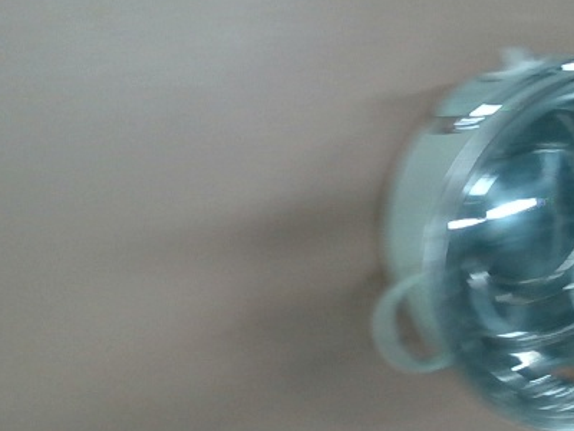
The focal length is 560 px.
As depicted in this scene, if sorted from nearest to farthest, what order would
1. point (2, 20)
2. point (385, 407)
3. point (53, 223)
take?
point (2, 20)
point (53, 223)
point (385, 407)

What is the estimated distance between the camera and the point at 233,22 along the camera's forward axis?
0.431 m

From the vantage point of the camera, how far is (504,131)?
0.330m

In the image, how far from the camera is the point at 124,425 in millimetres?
489

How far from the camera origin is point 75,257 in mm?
458

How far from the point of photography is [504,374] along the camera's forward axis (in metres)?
0.369

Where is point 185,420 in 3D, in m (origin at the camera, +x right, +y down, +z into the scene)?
(-0.089, 0.181, 0.491)

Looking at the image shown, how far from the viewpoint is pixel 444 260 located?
1.134 feet

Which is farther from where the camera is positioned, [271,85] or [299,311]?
[299,311]

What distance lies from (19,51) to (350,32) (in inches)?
9.38

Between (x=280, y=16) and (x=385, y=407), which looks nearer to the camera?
(x=280, y=16)

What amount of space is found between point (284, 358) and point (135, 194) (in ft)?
0.606

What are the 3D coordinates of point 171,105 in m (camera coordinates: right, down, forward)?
(-0.085, -0.081, 0.440)

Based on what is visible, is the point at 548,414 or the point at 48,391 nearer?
the point at 548,414

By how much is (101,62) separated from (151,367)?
24.4 centimetres

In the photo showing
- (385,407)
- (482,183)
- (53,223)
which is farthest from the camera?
(385,407)

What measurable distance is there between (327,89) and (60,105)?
0.647 feet

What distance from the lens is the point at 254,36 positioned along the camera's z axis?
43.3 centimetres

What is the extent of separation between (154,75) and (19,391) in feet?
0.923

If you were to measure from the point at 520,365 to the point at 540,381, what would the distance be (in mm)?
19

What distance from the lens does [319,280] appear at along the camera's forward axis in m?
0.473

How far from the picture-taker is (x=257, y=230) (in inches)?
18.17

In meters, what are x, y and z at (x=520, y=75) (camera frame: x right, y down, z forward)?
(0.155, -0.093, 0.363)
